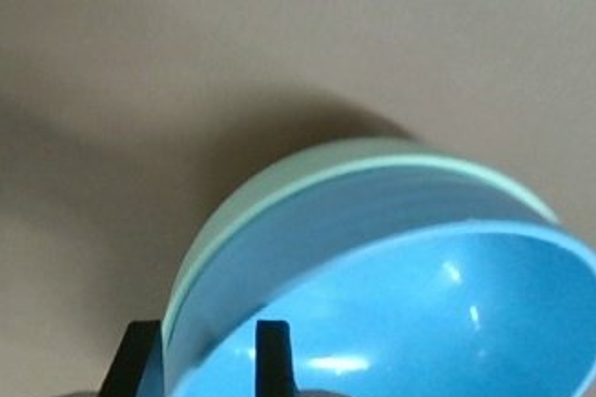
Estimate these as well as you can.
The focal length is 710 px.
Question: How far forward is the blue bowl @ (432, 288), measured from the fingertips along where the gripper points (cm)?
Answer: 8.3 centimeters ahead.

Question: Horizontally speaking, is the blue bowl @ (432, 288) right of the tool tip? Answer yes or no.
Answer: yes

